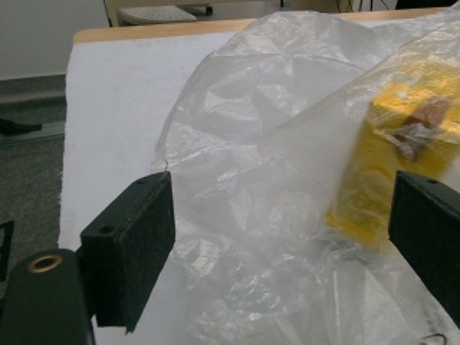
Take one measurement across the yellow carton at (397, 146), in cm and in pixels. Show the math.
True size ≈ 3.8 cm
Edge pixels: (365, 121), (438, 177)
Size in pixels = sqrt((438 - 365)^2 + (177 - 121)^2) = 92 px
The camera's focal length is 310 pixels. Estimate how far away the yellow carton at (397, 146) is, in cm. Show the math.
Distance from the camera = focal length * true size / size in pixels = 310 * 3.8 / 92 = 12.8 cm
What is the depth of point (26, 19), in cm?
111.9
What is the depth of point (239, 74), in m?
0.204
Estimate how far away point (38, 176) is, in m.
1.023
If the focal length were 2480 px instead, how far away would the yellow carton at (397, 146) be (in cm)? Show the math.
Distance from the camera = focal length * true size / size in pixels = 2480 * 3.8 / 92 = 102.4 cm
